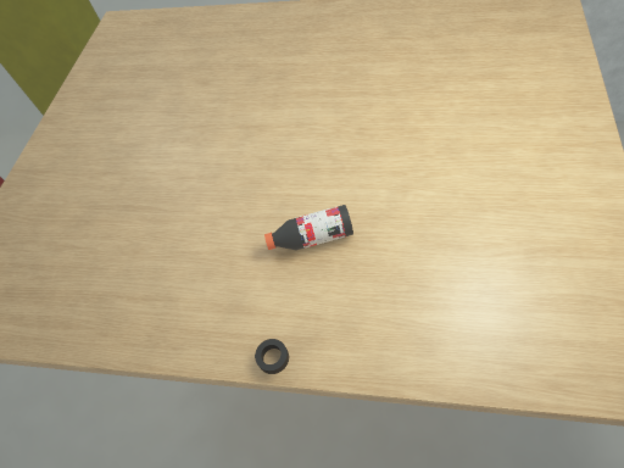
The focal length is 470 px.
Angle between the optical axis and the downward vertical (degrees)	34
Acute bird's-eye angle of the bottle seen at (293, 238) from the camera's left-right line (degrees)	13
